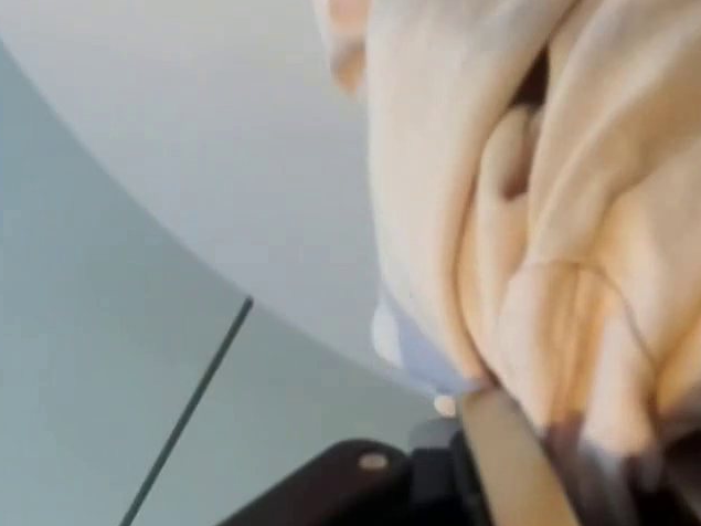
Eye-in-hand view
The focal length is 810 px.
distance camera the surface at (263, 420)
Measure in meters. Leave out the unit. 0.929
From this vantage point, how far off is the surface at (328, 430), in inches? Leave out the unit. 36.6
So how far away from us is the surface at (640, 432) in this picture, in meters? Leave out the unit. 0.109
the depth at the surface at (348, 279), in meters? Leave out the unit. 0.599
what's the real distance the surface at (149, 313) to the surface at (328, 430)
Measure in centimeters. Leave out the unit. 25.9
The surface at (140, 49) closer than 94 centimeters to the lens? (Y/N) Y
